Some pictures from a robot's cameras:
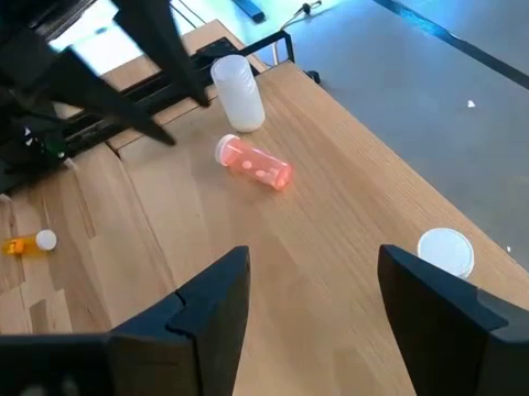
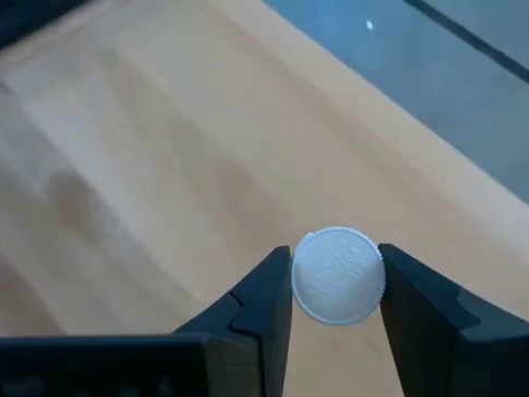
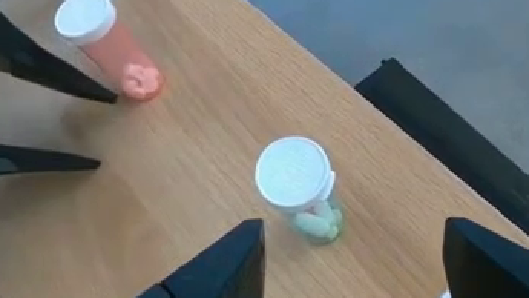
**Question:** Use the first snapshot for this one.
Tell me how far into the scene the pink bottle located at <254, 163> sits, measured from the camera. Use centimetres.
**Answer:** Roughly 30.2 cm from the viewpoint.

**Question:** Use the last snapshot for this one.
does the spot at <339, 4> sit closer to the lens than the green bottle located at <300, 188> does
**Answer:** No

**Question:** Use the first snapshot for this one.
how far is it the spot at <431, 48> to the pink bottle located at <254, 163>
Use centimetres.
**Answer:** Just about 184.4 cm.

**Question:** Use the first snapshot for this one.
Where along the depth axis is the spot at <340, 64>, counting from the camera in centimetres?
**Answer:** That's 183.4 cm.

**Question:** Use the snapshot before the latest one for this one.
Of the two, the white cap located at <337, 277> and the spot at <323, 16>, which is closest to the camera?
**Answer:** The white cap located at <337, 277>, I think.

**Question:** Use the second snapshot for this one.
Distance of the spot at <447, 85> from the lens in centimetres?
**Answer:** That's 133.0 cm.

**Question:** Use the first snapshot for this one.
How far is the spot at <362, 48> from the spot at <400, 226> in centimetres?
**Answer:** It comes to 187.0 cm.

